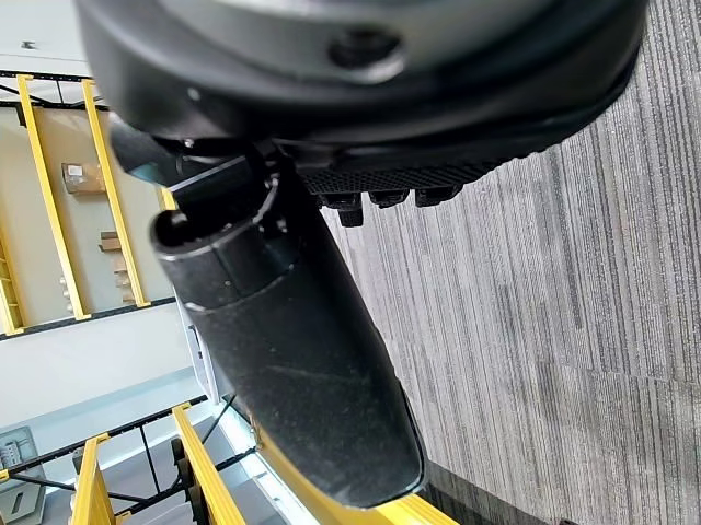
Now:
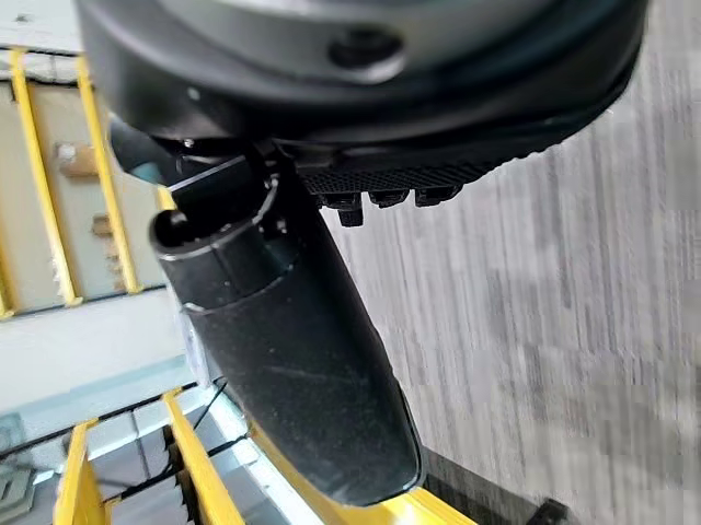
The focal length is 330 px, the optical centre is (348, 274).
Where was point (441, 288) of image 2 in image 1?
[449, 304]
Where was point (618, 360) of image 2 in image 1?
[632, 380]
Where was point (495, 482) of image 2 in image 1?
[509, 502]
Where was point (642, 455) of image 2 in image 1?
[659, 476]
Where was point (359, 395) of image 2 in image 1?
on the gripper
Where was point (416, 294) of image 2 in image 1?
[424, 310]
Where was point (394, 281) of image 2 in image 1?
[401, 297]
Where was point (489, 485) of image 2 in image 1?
[503, 504]
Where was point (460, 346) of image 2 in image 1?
[470, 363]
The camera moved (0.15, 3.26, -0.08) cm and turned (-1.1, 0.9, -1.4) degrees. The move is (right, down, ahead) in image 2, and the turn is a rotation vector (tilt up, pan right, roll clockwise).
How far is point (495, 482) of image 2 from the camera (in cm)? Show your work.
Same point in image 1: (509, 502)
Lens distortion: small
Corrected for the turn = (509, 502) rotated by (1.1, -0.9, 1.4) degrees = (495, 495)
Shift in y = 495 − 482 = 13 px
Pixels from centre = 495 − 274 = 221 px
Depth = (focal length × move down − pixels from centre × move ahead) ÷ shift = (330 × 3.26 − 221 × (-0.08)) ÷ 13 = (1075.8 − (-17.68)) ÷ 13 = 1093.48 ÷ 13 = 84.1 cm
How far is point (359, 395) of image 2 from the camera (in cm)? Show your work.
Same point in image 1: it moves with the camera, so can't triangulate
Estimated depth ≈ 8.1 cm
